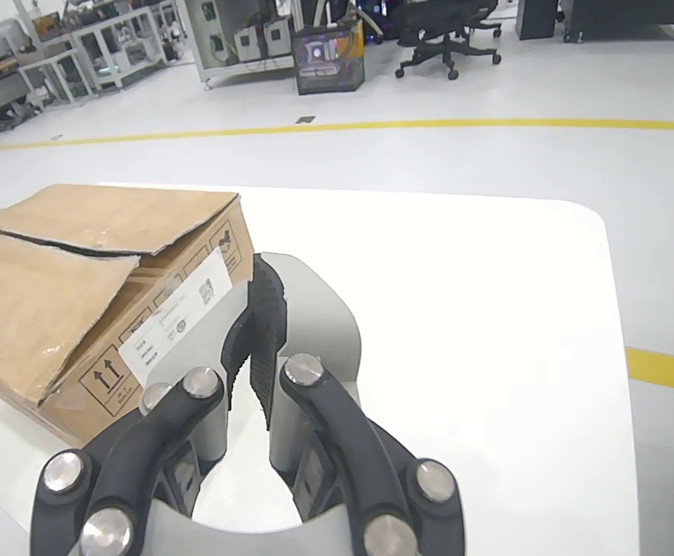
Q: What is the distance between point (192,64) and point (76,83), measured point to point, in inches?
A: 57
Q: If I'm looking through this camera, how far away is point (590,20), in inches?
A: 114
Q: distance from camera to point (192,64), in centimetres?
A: 437
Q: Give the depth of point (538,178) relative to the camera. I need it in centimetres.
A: 173
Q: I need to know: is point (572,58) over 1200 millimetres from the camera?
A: Yep.
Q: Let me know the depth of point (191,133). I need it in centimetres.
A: 270
